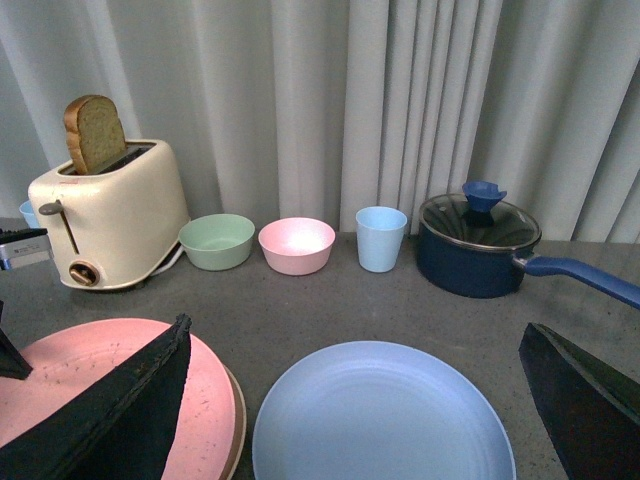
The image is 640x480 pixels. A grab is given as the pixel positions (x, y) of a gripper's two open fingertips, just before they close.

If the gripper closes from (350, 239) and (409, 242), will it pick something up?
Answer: Yes

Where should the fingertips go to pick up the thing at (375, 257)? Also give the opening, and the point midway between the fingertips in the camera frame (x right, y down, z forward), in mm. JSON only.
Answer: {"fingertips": [[350, 239], [406, 249]], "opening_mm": 82, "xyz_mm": [82, -1, 567]}

